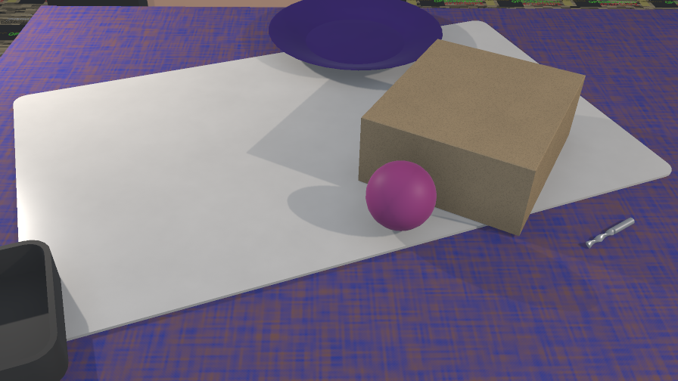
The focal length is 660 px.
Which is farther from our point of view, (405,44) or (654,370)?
(405,44)

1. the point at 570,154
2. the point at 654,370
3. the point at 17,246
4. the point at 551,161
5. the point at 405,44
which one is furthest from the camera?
the point at 405,44

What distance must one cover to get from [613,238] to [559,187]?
82 millimetres

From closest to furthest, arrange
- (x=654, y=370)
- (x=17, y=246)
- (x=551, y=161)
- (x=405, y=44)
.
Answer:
(x=654, y=370) → (x=17, y=246) → (x=551, y=161) → (x=405, y=44)

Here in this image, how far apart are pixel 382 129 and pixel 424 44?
0.314 m

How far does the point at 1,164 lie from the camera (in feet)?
2.345

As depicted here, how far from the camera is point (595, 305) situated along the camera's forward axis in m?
0.574

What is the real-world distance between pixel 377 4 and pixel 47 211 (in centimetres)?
58.2

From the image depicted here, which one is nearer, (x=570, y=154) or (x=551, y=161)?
(x=551, y=161)

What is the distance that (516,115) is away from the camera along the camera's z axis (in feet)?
2.151

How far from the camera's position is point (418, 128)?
0.635 m

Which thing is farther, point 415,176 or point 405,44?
point 405,44

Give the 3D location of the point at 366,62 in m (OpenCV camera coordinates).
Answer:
(0.037, -0.172, 0.893)

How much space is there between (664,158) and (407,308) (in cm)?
38.0

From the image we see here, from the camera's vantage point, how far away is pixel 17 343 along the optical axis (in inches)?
20.64

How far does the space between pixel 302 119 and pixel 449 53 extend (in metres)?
0.187

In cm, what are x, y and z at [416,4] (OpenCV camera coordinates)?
(31.9, -76.7, 273.2)

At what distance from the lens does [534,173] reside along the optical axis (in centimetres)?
58.8

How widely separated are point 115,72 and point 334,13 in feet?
1.090

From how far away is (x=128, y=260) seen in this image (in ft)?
1.974

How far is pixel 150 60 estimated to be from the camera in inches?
35.43

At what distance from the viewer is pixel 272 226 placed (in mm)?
641

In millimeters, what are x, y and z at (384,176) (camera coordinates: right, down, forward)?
(41, -13, 606)
